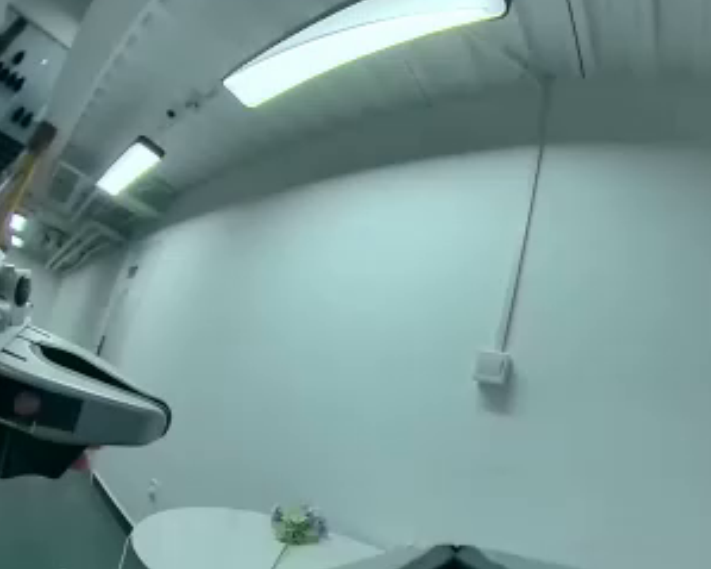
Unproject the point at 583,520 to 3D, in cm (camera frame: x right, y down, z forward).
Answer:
(49.8, 52.1, 57.1)

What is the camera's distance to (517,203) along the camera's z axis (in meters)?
1.10

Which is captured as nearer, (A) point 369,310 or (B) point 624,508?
(B) point 624,508

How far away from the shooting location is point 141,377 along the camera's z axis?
7.707ft

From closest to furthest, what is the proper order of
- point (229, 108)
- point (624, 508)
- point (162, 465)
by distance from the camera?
point (624, 508), point (162, 465), point (229, 108)

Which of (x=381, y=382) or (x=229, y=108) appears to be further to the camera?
(x=229, y=108)

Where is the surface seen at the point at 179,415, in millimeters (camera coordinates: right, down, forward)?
(-967, 643, 1820)

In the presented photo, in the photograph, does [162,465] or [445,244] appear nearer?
[445,244]

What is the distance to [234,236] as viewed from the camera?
2.21 metres

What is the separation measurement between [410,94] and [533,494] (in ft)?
5.69

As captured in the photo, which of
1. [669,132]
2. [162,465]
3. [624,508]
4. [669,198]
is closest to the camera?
[624,508]

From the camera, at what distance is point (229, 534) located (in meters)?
0.77

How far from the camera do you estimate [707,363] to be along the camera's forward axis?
55.3cm

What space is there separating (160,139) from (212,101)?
776 millimetres

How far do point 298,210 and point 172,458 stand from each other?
4.656 feet

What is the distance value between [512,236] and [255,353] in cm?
115.3

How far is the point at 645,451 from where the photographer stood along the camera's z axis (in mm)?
559

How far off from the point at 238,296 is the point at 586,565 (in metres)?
1.83

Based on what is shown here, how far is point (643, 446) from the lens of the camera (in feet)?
1.86

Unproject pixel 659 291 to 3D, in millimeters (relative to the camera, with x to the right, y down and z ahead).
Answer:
(755, -23, 702)

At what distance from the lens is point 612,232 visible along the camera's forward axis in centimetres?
85.5

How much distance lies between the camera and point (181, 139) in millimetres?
2603

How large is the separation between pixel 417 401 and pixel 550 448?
41.1cm
